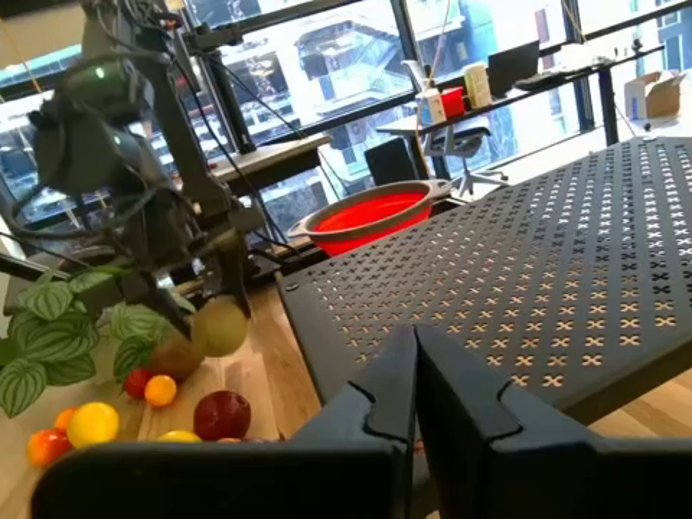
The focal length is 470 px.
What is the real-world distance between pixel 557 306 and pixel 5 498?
0.53m

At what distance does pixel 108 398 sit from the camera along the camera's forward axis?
1.902ft

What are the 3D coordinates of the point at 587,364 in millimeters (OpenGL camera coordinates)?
(84, -36, -157)

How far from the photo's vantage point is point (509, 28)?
3723 millimetres

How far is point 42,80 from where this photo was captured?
327.8cm

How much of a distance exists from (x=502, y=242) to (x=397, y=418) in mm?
229

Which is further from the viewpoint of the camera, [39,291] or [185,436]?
[39,291]

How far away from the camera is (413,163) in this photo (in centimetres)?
344.8

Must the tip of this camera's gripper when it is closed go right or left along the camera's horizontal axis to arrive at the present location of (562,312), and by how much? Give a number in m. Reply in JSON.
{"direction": "right", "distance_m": 0.073}

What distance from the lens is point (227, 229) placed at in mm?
472

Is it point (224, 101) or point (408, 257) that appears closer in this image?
point (408, 257)

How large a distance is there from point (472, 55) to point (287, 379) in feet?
12.61

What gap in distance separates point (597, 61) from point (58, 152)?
3.68m

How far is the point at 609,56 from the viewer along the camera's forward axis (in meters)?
3.16

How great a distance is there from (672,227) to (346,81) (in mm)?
3616

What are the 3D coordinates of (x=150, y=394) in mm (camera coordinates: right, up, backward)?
(-210, -146, -516)

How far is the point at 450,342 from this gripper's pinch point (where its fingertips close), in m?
0.02

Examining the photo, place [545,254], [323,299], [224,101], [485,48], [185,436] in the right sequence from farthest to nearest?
[485,48], [224,101], [185,436], [323,299], [545,254]

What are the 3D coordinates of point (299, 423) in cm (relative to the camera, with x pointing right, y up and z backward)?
(-4.1, -14.6, -41.8)

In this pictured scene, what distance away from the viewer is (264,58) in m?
3.44

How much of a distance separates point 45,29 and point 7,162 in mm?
928

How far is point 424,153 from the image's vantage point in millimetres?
3427

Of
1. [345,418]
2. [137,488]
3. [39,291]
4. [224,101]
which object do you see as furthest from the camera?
[224,101]

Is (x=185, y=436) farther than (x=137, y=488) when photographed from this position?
Yes

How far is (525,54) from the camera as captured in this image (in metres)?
3.12

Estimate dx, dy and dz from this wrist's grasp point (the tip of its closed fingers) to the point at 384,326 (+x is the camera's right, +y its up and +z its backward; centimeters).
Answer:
(0.1, -1.4, -11.8)

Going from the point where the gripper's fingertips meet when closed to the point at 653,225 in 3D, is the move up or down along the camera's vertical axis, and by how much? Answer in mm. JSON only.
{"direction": "up", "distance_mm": 37}
